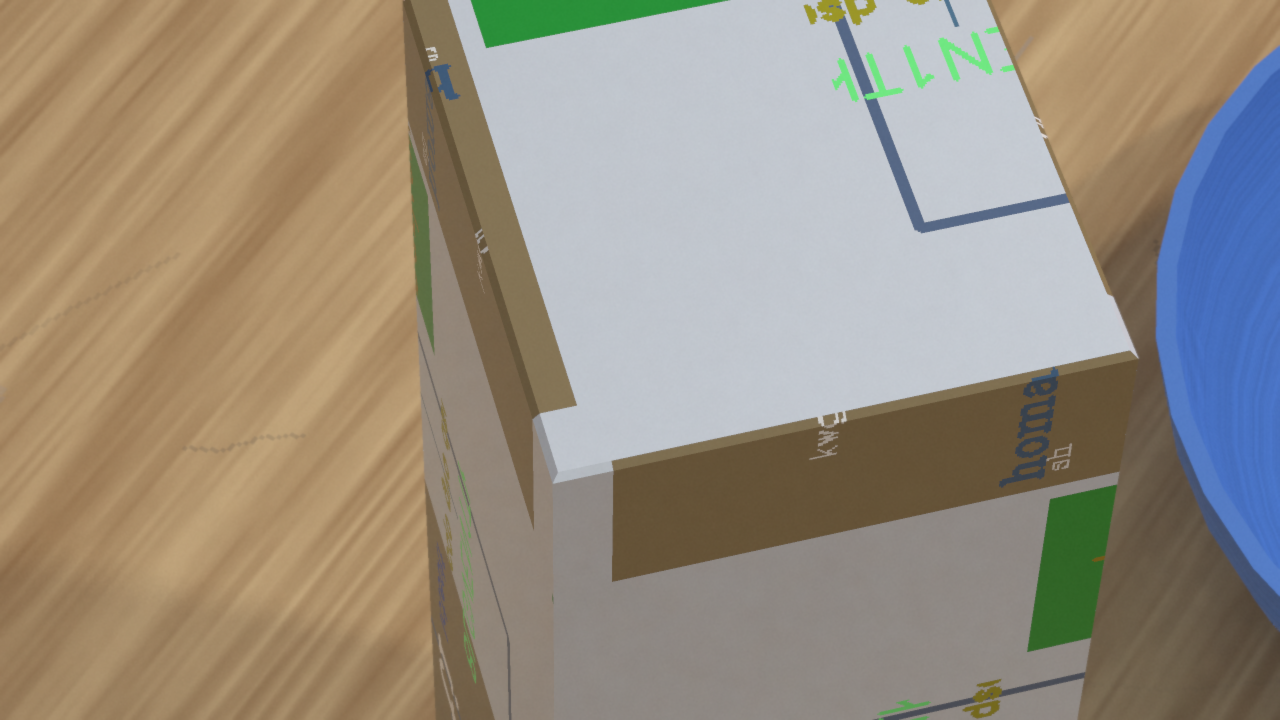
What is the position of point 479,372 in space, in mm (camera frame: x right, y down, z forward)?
(-19, 1, 527)

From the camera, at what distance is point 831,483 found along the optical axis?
50.1 cm

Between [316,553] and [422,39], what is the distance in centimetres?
20.5

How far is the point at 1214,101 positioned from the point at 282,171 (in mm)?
158

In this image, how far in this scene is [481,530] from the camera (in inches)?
21.88

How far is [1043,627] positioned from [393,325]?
0.734 ft

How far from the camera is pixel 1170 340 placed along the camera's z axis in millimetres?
678

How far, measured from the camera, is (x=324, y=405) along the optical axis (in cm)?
73.0

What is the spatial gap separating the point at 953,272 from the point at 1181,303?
19.5cm

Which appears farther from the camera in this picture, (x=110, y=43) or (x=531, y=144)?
(x=110, y=43)

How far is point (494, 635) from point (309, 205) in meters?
0.202

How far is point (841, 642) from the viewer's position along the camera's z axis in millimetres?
528

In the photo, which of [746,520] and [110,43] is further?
[110,43]

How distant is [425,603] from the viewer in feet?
2.323

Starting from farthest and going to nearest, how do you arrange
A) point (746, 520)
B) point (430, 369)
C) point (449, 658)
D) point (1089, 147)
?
point (1089, 147), point (449, 658), point (430, 369), point (746, 520)

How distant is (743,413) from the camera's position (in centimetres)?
49.1

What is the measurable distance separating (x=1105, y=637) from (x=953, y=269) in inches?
8.40

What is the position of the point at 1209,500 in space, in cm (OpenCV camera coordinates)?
(8.3, 2.0, 66.1)

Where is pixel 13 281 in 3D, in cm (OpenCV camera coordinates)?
(-10.3, -1.3, 74.4)

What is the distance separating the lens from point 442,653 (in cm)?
62.7

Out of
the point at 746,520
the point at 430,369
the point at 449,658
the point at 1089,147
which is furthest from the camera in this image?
the point at 1089,147

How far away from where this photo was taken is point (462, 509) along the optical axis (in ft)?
1.871

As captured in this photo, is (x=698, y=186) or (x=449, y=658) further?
(x=449, y=658)
